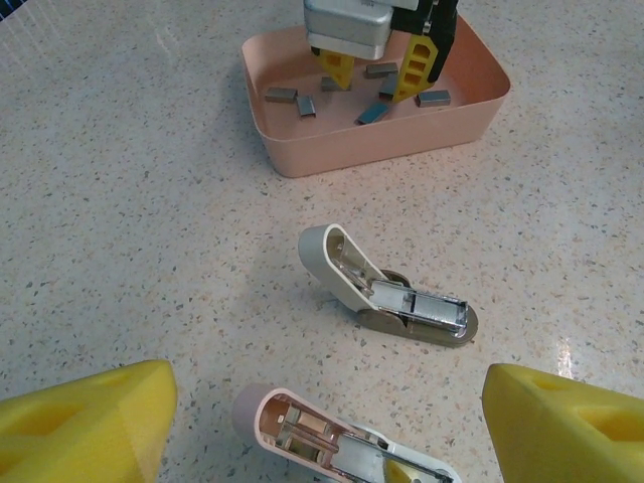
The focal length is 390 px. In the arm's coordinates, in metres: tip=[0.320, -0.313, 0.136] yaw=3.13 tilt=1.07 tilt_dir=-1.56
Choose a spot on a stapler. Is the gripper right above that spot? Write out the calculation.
Stapler: at (338, 448)
Going straight down, the gripper lands at: (339, 441)
Gap right in the picture ≈ -0.001 m
Gap up in the picture ≈ -0.002 m
Picture right, in the arm's axes = (cos(yaw), sin(yaw)) = (cos(3.13), sin(3.13)) = (-1.000, 0.012)
Picture up, in the arm's axes = (-sin(yaw), cos(yaw)) = (-0.012, -1.000)
Move = gap right × picture right + gap up × picture up = -0.001 × (-1.000, 0.012) + (-0.002) × (-0.012, -1.000) = (0.001, 0.002) m
Target = tip + move = (0.320, -0.313) + (0.001, 0.002) = (0.321, -0.311) m
Distance to move = √(0.001² + 0.002²) = 0.002 m
Lined up (within 0.02 m)? 0.002 < 0.02, so yes
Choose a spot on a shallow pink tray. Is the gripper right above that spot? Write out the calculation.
Shallow pink tray: at (332, 151)
Going straight down, the gripper lands at: (339, 441)
Gap right in the picture ≈ -0.002 m
Gap up in the picture ≈ 0.179 m
Picture right, in the arm's axes = (cos(yaw), sin(yaw)) = (cos(3.13), sin(3.13)) = (-1.000, 0.012)
Picture up, in the arm's axes = (-sin(yaw), cos(yaw)) = (-0.012, -1.000)
Move = gap right × picture right + gap up × picture up = -0.002 × (-1.000, 0.012) + 0.179 × (-0.012, -1.000) = (0.000, -0.179) m
Target = tip + move = (0.320, -0.313) + (0.000, -0.179) = (0.320, -0.492) m
Distance to move = √(0.000² + (-0.179)²) = 0.179 m
Lined up (within 0.02 m)? 0.179 ≥ 0.02, so no
